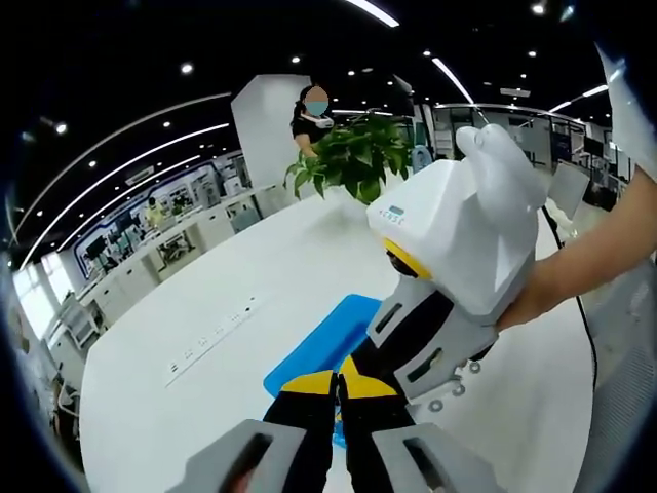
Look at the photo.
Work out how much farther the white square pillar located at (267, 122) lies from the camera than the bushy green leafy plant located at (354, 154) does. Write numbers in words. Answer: One thousand nine hundred seventy-four millimetres.
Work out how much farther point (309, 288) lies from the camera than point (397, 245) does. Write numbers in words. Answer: Three hundred thirty-six millimetres.
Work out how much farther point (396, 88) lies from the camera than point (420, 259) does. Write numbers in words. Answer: One thousand four hundred fifty-seven millimetres.
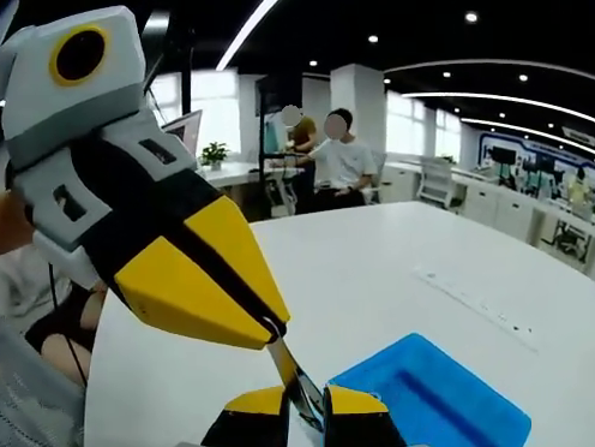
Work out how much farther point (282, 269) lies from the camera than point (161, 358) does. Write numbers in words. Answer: Two hundred twenty-four millimetres.
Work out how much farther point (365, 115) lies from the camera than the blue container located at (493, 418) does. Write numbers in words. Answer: Three thousand three hundred ninety-five millimetres.
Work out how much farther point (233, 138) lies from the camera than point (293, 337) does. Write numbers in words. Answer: Three thousand five hundred seventy-three millimetres.
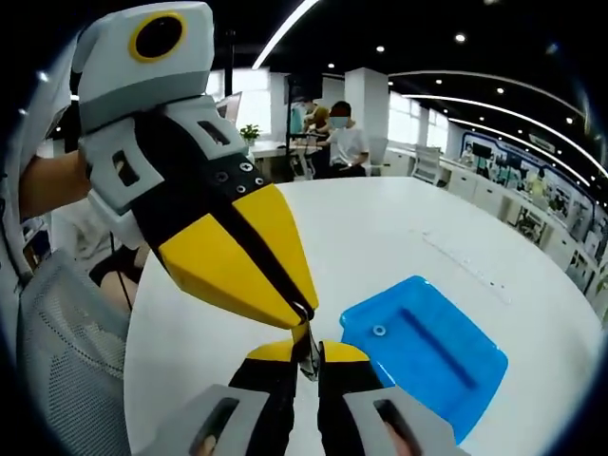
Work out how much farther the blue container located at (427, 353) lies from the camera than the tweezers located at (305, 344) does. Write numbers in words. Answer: Ninety-four millimetres.
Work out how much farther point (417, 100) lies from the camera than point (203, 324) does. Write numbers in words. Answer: Three thousand four hundred eighty-three millimetres.
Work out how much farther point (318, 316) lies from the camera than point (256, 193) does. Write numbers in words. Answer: One hundred sixty-nine millimetres.
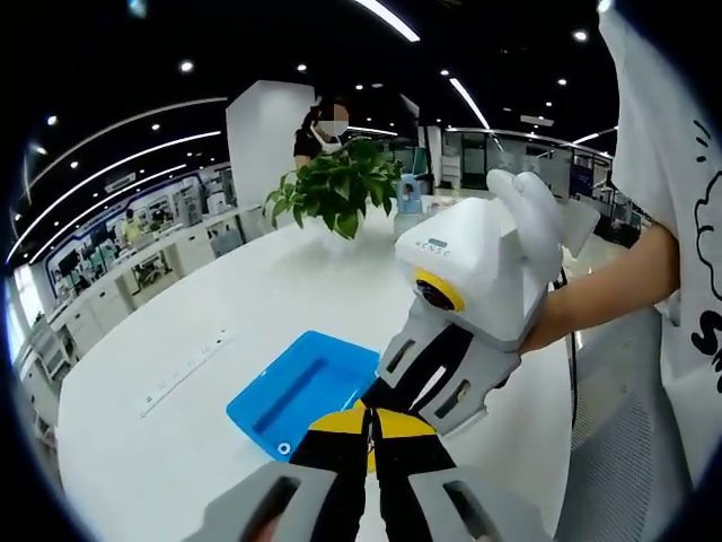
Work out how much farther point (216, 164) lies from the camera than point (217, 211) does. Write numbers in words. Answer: Eight hundred sixty-four millimetres.
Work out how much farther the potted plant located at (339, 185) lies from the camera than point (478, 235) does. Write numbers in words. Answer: Four hundred forty-four millimetres.
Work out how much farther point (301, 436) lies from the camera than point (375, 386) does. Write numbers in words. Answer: Eighty-five millimetres.
